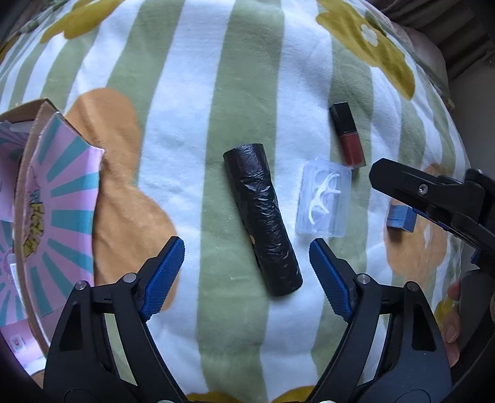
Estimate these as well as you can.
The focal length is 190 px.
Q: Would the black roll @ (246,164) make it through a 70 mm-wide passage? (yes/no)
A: Yes.
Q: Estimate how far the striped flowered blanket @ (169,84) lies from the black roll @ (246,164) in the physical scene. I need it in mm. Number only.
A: 127
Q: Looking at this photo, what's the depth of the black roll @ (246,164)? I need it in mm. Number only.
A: 173
